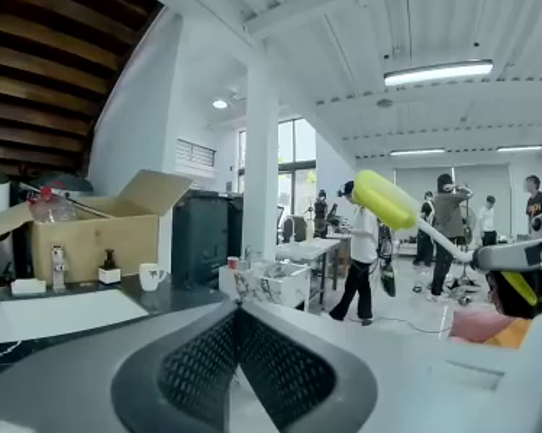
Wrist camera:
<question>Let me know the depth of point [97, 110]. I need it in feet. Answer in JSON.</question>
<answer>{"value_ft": 5.1}</answer>
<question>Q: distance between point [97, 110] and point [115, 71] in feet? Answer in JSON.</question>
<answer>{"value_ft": 1.6}</answer>
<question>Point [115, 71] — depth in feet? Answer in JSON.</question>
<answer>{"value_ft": 4.4}</answer>
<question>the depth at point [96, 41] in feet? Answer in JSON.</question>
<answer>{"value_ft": 3.5}</answer>
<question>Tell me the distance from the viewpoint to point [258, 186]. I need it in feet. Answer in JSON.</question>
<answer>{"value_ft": 6.0}</answer>
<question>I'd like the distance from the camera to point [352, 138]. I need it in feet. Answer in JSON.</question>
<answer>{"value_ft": 15.4}</answer>
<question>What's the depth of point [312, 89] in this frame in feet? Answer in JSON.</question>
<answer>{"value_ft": 9.2}</answer>
